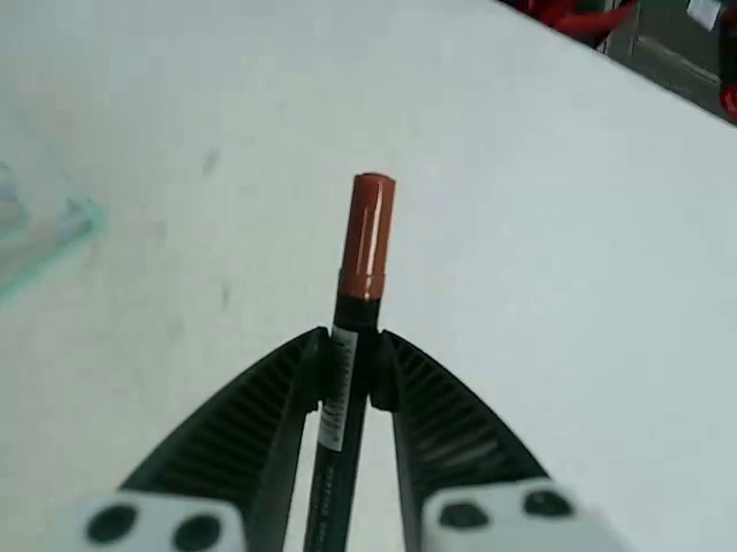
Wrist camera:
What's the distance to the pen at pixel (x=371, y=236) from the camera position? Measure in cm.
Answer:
Roughly 13 centimetres.
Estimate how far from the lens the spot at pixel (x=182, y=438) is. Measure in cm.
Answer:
About 9 centimetres from the camera.
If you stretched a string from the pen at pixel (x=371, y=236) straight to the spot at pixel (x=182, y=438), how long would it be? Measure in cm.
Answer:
~6 centimetres
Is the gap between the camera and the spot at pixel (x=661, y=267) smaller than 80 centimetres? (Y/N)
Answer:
Y
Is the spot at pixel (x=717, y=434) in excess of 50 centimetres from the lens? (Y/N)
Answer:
N
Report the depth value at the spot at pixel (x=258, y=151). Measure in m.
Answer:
I'd estimate 0.32 metres.
